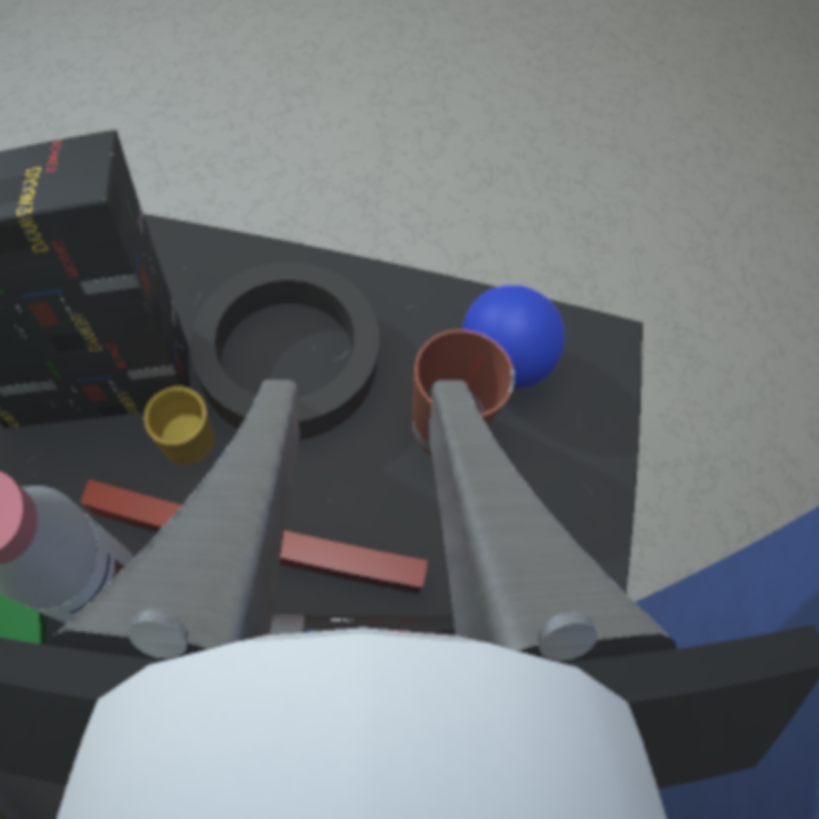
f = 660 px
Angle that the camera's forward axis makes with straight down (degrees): 27
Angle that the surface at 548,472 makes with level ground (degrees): 0
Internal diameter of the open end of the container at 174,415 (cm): 2.9
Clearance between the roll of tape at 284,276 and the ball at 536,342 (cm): 4.4
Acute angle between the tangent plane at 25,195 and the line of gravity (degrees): 90
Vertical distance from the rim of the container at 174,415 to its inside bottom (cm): 2.8
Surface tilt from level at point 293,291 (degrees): 89
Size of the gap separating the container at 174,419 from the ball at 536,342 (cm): 13.9
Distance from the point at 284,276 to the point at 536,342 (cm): 14.6
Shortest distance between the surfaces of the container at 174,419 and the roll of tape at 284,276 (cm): 0.6
